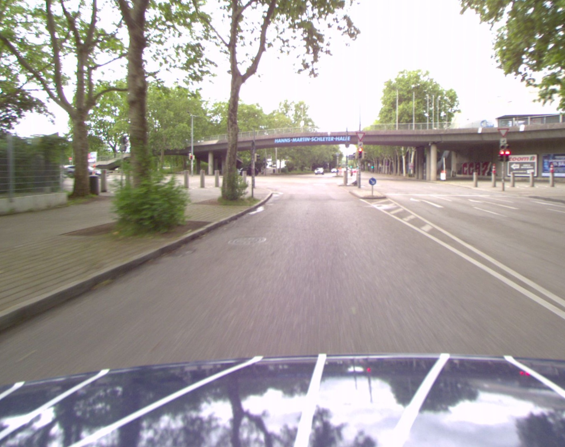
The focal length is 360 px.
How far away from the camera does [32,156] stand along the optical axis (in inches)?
574

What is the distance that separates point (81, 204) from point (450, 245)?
1523 centimetres

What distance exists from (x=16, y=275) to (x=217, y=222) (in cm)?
587

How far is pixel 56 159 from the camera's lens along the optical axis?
1415cm

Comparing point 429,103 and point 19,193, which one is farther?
point 429,103

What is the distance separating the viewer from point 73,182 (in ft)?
58.9

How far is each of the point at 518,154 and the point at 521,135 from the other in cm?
561

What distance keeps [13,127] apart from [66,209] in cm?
2253

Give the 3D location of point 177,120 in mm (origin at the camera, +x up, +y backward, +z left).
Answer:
(17777, -62539, 17570)

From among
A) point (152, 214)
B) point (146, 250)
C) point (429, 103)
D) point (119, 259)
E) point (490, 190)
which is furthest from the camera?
point (429, 103)

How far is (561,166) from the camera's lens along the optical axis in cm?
3705

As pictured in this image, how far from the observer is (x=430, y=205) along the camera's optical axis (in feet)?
56.0

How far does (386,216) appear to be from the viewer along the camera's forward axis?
513 inches

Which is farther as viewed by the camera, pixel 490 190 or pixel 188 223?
pixel 490 190

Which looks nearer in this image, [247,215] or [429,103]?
[247,215]

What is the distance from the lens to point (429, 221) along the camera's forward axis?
1147 cm

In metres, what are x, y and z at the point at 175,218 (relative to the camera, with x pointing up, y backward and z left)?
(0.18, -9.63, 2.63)

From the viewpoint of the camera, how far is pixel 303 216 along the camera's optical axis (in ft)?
44.4

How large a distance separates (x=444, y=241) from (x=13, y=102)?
117ft

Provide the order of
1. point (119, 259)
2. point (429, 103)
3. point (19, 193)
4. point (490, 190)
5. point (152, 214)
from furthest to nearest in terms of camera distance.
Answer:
point (429, 103)
point (490, 190)
point (19, 193)
point (152, 214)
point (119, 259)

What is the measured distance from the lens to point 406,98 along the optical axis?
6054 cm

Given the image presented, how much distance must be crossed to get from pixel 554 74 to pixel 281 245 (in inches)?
986

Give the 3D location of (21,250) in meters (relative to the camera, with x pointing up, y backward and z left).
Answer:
(-0.48, -8.32, 5.29)
